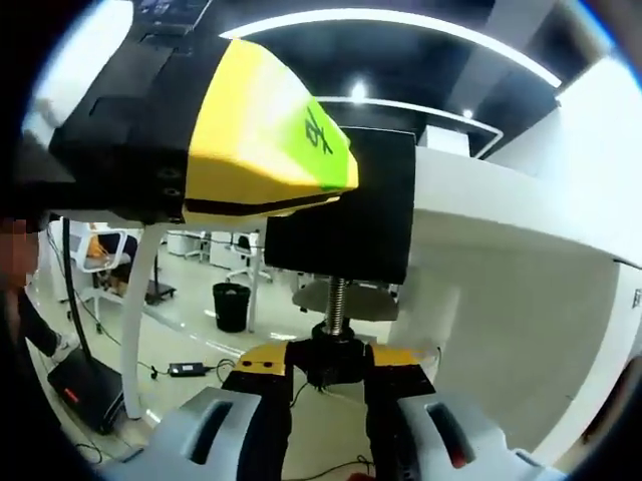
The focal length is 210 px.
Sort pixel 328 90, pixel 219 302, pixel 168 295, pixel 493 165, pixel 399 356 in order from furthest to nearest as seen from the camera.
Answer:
pixel 328 90, pixel 168 295, pixel 219 302, pixel 399 356, pixel 493 165

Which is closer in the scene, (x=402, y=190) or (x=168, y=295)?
(x=402, y=190)

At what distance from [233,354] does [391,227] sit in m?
1.208

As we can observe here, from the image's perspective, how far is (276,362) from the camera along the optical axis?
0.079m

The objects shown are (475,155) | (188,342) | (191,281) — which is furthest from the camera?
(475,155)

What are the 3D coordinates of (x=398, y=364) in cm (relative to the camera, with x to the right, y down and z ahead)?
(3.0, 5.3, 7.7)

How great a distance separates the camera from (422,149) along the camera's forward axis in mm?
66

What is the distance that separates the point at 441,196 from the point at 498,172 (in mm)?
31

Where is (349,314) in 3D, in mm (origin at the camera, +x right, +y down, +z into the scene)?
(92, 337, 937)

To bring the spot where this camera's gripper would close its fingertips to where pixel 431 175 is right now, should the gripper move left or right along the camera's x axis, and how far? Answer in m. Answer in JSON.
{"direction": "right", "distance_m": 0.025}

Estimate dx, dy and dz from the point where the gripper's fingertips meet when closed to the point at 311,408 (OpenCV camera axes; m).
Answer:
(-0.086, 0.625, 0.535)

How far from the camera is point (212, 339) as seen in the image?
3.389 ft

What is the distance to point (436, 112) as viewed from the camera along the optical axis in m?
2.427

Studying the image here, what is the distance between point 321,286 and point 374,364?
965mm

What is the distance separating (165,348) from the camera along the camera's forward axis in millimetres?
775

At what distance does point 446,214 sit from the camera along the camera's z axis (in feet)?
0.225

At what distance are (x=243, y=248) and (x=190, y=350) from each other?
1538mm

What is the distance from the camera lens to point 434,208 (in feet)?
0.217

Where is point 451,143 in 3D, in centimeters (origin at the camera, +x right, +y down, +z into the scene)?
(188.7, -150.8, 263.4)

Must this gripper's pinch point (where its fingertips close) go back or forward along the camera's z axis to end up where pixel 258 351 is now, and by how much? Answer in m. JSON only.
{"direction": "back", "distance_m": 0.041}

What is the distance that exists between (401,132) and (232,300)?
137.0cm

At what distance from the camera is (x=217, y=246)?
2.789m

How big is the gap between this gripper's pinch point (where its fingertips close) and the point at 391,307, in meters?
0.887

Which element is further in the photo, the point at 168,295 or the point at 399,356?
the point at 168,295

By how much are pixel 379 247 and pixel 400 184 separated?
0.022 metres

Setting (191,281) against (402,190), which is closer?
(402,190)

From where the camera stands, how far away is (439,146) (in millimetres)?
2666
